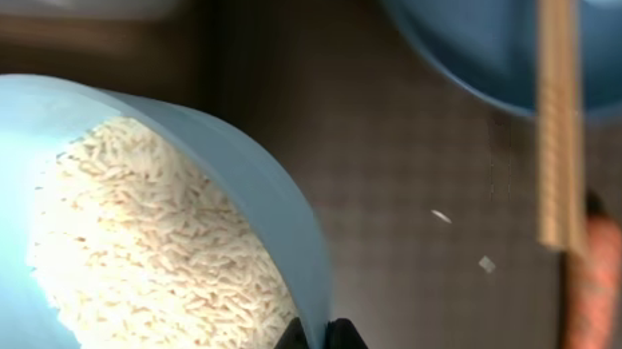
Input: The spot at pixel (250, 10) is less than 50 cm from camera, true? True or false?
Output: True.
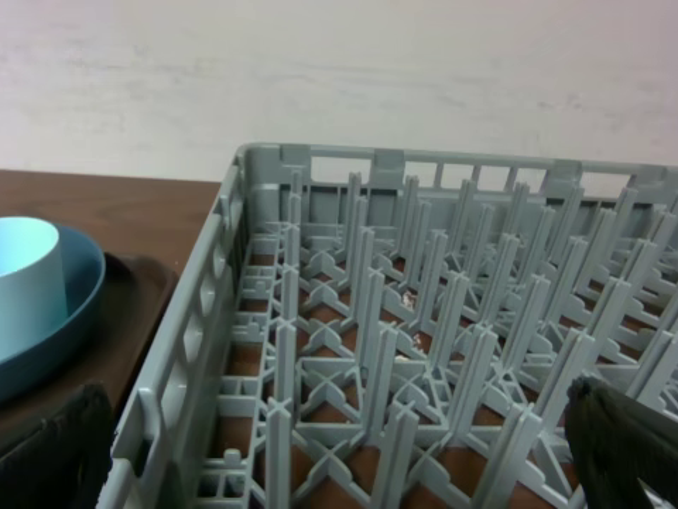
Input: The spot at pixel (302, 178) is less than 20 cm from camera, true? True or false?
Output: False.
